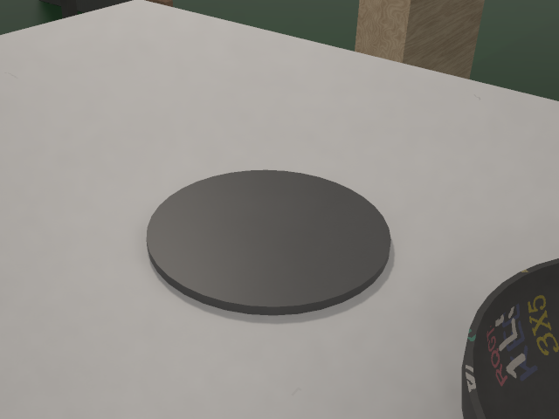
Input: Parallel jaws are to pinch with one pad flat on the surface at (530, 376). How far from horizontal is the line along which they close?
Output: 48°
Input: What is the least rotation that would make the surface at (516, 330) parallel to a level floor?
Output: 63°
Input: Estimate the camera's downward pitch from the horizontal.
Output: 32°
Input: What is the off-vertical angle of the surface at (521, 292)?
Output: 6°
